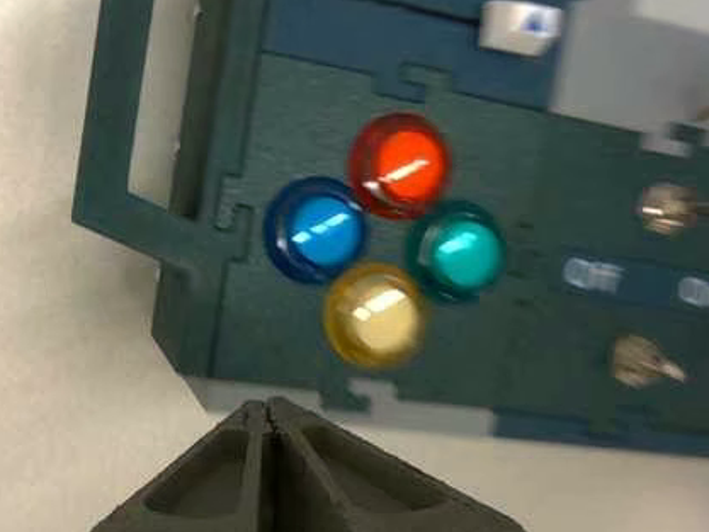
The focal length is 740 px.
(1) what depth is the yellow button at x=374, y=315 at
Reply in plain English.
Solution: Roughly 0.243 meters from the viewpoint.
(2) what depth is the spot at pixel x=135, y=366 at
Reply in plain English.
Solution: Roughly 0.298 meters from the viewpoint.
(3) what depth is the spot at pixel x=296, y=444 at
Reply in plain English.
Solution: Roughly 0.111 meters from the viewpoint.
(4) what depth is the spot at pixel x=60, y=254 at
Reply in plain English.
Solution: Roughly 0.284 meters from the viewpoint.
